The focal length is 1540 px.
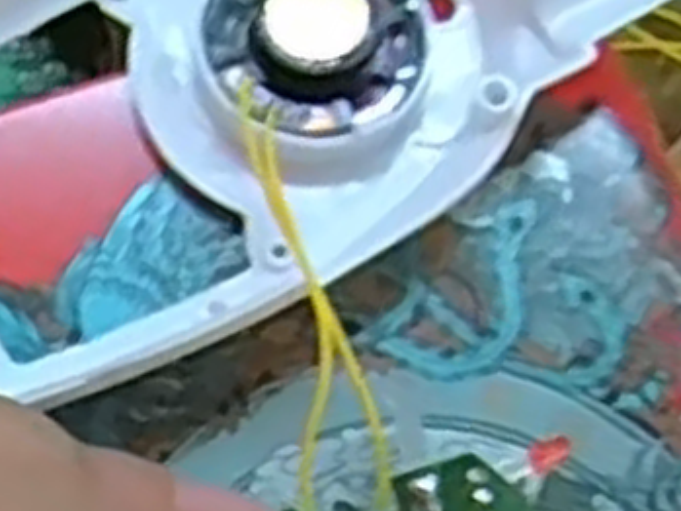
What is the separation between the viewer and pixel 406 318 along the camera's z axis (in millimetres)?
197

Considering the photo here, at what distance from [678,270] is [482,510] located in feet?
0.152

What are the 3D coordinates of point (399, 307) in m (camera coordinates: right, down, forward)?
(0.007, 0.007, 0.197)

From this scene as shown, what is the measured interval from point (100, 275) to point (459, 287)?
0.046 metres

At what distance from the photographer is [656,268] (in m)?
0.201

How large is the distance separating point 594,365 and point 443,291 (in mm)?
21

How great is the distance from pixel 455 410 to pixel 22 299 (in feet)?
0.184

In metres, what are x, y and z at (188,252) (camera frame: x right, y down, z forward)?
(-0.020, 0.000, 0.198)

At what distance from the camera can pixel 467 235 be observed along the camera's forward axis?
0.660 ft

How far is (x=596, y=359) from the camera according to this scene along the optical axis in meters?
0.197

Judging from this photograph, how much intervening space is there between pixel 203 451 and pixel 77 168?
0.041 meters

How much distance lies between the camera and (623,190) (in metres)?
0.205

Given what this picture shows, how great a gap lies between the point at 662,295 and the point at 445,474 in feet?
0.143

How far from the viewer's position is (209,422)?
0.190m

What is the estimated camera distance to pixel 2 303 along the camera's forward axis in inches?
7.61

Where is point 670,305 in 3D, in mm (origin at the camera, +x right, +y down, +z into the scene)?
(42, 6, 199)

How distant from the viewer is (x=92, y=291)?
0.195 meters

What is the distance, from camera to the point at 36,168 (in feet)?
0.654
